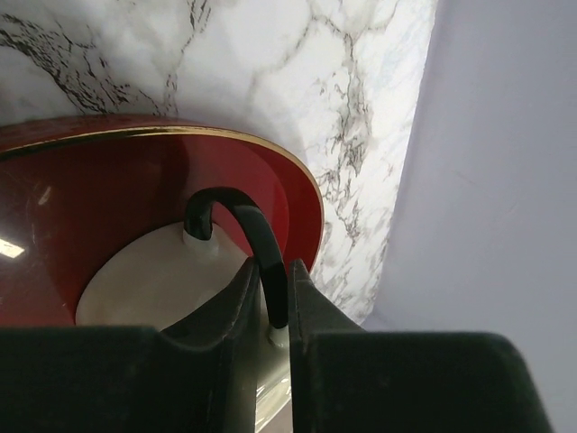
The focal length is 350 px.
distance camera to pixel 344,275	48.1cm
pixel 221,167 depth from viewpoint	17.2cm
depth to pixel 446,94	27.7cm
distance from camera to pixel 313,28	16.2cm
